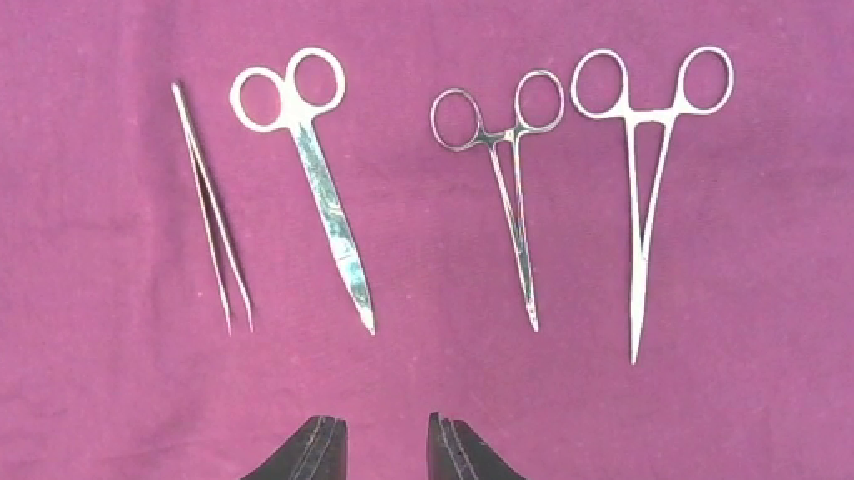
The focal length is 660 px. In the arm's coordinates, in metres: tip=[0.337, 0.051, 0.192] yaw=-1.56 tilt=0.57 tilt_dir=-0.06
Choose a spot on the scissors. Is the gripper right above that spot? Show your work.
Scissors: at (681, 107)
Where the gripper would land: (363, 265)
Gap right in the picture ≈ 0.153 m
Gap up in the picture ≈ 0.075 m
Picture right, in the arm's axes = (cos(yaw), sin(yaw)) = (cos(-1.56), sin(-1.56)) = (0.011, -1.000)
Picture up, in the arm's axes = (-sin(yaw), cos(yaw)) = (1.000, 0.011)
Move = gap right * picture right + gap up * picture up = 0.153 * (0.011, -1.000) + 0.075 * (1.000, 0.011) = (0.077, -0.152) m
New position = tip + move = (0.337, 0.051) + (0.077, -0.152) = (0.414, -0.101) m
Distance to move = sqrt(0.077^2 + (-0.152)^2) = 0.170 m
Lined up (within 0.02 m)? 0.170 >= 0.02, so no
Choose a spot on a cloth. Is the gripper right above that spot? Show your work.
Cloth: at (60, 384)
Where the gripper would land: (363, 265)
Gap right in the picture ≈ -0.156 m
Gap up in the picture ≈ -0.061 m
Picture right, in the arm's axes = (cos(yaw), sin(yaw)) = (cos(-1.56), sin(-1.56)) = (0.011, -1.000)
Picture up, in the arm's axes = (-sin(yaw), cos(yaw)) = (1.000, 0.011)
Move = gap right * picture right + gap up * picture up = -0.156 * (0.011, -1.000) + (-0.061) * (1.000, 0.011) = (-0.063, 0.155) m
New position = tip + move = (0.337, 0.051) + (-0.063, 0.155) = (0.274, 0.206) m
Distance to move = sqrt((-0.063)^2 + 0.155^2) = 0.167 m
Lined up (within 0.02 m)? 0.167 >= 0.02, so no
